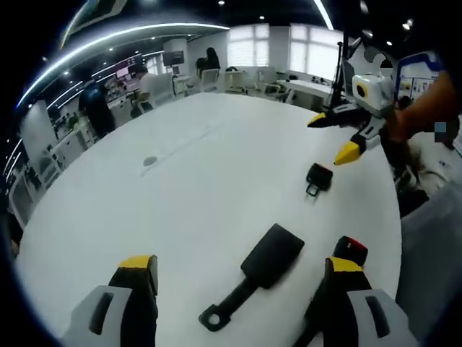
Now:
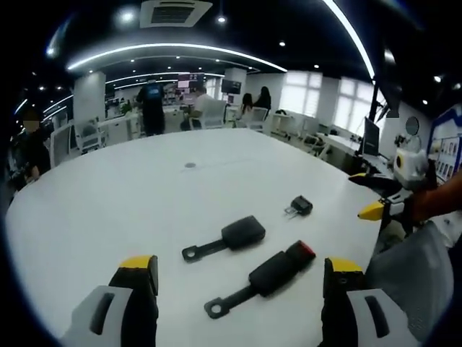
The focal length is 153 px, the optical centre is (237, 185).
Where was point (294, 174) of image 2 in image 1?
[285, 132]
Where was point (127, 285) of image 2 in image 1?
on the gripper
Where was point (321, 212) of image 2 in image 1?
[340, 177]
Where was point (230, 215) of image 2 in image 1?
[239, 229]
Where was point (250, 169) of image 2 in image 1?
[231, 140]
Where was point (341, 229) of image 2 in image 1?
[366, 193]
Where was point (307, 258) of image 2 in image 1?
[363, 256]
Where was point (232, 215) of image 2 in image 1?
[242, 226]
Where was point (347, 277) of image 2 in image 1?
on the gripper
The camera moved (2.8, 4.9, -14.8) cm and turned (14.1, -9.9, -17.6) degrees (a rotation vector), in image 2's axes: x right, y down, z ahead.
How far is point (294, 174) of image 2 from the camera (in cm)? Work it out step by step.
In image 1: (285, 132)
Lens distortion: too large to triangulate
Estimated depth ~ 58.3 cm
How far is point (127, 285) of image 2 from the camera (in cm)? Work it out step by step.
In image 1: it moves with the camera, so can't triangulate
Estimated depth ~ 5.3 cm
